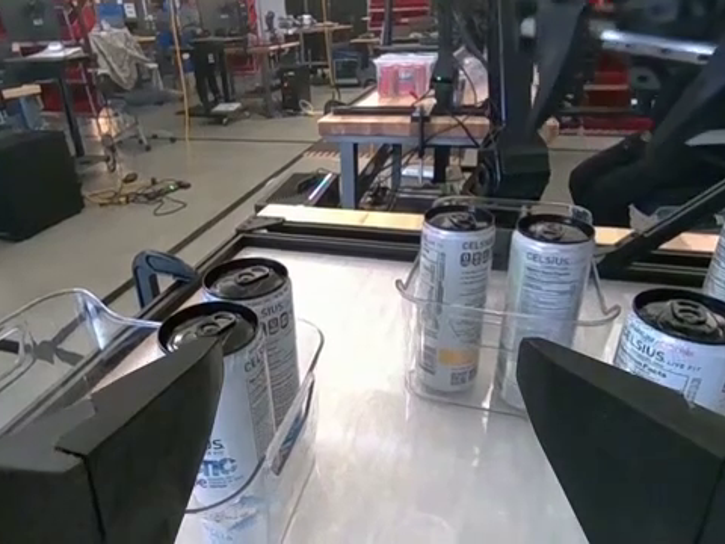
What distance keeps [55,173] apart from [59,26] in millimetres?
1588

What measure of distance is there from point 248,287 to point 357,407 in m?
0.19

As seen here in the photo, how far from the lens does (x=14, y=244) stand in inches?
120.95

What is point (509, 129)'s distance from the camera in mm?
571

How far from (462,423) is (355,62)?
488.8 cm

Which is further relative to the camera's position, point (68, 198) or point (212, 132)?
point (212, 132)

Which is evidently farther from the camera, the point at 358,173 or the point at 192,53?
the point at 192,53

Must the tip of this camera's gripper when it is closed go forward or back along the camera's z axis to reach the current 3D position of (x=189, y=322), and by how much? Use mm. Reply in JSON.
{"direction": "forward", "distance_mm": 155}

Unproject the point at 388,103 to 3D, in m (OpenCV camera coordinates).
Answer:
(0.102, -0.663, 1.941)

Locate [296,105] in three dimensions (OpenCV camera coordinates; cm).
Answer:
(-70.7, -178.3, 520.8)

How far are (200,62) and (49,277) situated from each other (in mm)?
3105

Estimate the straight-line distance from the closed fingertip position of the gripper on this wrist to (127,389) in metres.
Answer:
0.05

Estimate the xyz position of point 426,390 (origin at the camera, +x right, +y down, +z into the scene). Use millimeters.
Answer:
(58, 108, 448)

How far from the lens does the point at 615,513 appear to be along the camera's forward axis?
79mm

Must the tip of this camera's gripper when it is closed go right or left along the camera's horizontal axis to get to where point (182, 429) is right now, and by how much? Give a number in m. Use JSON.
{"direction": "left", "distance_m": 0.035}

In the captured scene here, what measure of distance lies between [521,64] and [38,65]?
4.25m

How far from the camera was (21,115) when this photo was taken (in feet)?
11.10

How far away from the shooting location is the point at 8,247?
119.21 inches

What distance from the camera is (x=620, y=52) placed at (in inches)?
12.54

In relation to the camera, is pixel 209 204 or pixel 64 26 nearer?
pixel 209 204

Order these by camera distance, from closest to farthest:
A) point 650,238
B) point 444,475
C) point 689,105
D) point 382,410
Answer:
point 689,105 < point 444,475 < point 382,410 < point 650,238

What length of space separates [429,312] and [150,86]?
16.929 feet

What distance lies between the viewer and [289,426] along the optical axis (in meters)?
0.28

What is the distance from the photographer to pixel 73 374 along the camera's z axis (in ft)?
1.47

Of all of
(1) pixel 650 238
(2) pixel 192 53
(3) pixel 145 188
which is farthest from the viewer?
(2) pixel 192 53

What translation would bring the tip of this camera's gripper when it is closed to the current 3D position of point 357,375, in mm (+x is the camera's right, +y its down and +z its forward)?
(-9, 80, 365)

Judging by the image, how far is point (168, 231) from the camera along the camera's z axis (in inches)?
125.35
